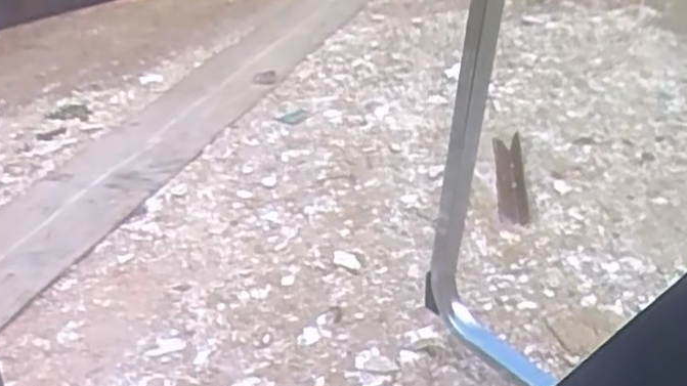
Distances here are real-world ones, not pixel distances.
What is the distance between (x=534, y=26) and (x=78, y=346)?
1.500 meters

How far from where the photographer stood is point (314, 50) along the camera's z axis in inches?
79.64

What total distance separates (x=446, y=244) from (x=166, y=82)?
1444mm

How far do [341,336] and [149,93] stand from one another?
1.213 metres

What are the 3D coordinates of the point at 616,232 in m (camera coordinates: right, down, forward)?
(0.446, 0.065, 1.241)

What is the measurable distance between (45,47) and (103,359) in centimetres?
155.1

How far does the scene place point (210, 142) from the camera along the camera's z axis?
171.2cm

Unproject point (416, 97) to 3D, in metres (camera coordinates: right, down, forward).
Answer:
(0.169, -0.222, 1.773)

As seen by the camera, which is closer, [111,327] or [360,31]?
[111,327]

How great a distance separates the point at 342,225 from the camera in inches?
52.43

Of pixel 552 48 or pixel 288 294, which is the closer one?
pixel 288 294

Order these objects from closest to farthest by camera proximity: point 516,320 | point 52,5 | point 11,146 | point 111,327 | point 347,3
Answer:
point 52,5, point 516,320, point 111,327, point 11,146, point 347,3

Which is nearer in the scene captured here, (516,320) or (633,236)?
(516,320)

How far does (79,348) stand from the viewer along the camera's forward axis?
3.724ft

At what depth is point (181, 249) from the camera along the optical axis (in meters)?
1.343

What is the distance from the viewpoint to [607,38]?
1980mm

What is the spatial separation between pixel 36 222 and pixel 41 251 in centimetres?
15.7

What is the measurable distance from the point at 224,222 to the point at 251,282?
0.201 meters

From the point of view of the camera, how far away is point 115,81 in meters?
2.027

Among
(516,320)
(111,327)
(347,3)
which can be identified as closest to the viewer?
(516,320)

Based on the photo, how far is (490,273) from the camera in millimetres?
1193

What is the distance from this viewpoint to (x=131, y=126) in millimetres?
1814

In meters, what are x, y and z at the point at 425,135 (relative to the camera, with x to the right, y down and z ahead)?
(0.175, -0.123, 1.627)
